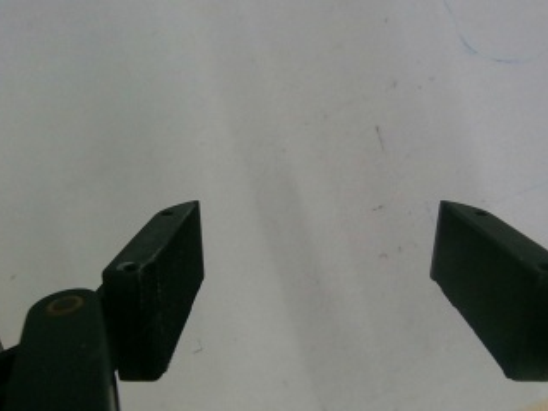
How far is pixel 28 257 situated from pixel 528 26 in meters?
0.310

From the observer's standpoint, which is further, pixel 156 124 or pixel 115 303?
pixel 156 124

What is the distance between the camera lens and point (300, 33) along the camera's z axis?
0.206 metres

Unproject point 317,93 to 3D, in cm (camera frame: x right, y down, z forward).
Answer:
(2.4, -6.2, 20.7)

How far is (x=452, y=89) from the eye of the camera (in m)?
0.208

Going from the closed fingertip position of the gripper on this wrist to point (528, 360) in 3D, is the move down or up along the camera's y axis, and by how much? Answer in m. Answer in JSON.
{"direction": "down", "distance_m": 0.024}

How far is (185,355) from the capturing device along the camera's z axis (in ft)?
0.685

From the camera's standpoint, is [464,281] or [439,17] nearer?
[464,281]

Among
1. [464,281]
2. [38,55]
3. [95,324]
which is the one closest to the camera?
[95,324]

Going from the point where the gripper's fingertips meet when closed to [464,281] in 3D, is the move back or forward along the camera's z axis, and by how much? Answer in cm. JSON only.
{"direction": "back", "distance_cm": 2.2}

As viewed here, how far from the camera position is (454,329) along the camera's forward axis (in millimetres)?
211

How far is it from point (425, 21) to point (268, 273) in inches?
6.59

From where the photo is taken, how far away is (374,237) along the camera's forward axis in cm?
20.9

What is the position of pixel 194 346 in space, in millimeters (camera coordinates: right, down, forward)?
(-44, 79, 209)

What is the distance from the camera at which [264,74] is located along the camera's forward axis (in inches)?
8.10

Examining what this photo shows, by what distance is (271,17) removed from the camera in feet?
0.673

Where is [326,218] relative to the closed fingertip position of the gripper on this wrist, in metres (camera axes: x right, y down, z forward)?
(0.018, 0.001, 0.096)

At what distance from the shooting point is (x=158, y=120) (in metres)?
0.205

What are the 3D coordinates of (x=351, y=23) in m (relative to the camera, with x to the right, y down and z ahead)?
(0.044, -0.102, 0.206)

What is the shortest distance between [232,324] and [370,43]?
0.176 metres

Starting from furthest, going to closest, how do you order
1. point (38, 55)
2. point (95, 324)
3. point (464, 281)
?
point (38, 55) > point (464, 281) > point (95, 324)

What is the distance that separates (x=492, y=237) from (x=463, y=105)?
15.5 centimetres

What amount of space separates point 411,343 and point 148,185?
0.173 metres

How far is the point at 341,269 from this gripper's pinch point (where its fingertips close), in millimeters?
105

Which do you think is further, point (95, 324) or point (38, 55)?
point (38, 55)

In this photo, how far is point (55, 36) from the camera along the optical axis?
20.3cm

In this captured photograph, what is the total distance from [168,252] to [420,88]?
0.182m
